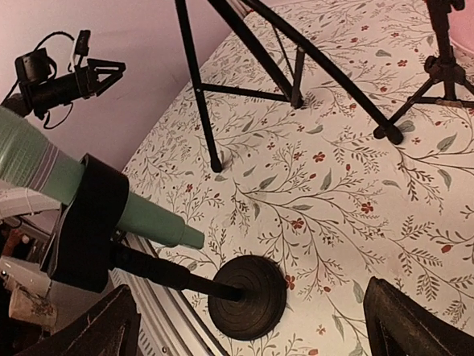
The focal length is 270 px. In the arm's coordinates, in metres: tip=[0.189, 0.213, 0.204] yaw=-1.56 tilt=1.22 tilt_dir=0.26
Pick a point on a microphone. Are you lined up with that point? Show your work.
Microphone: pixel (24, 159)
Going straight down, the gripper lands at: (367, 322)
Error right in the image ~ -0.111 m
Error up in the image ~ 0.067 m
Image right, in the arm's axes = (cos(yaw), sin(yaw)) = (cos(-1.56), sin(-1.56)) = (0.011, -1.000)
Image up, in the arm's axes = (-sin(yaw), cos(yaw)) = (1.000, 0.011)
Move = error right * image right + error up * image up = -0.111 * (0.011, -1.000) + 0.067 * (1.000, 0.011) = (0.066, 0.112) m
New position = tip + move = (0.189, 0.213) + (0.066, 0.112) = (0.255, 0.325) m
Distance to move = sqrt(0.066**2 + 0.112**2) = 0.130 m
Lined up (within 0.02 m)? 0.130 >= 0.02, so no
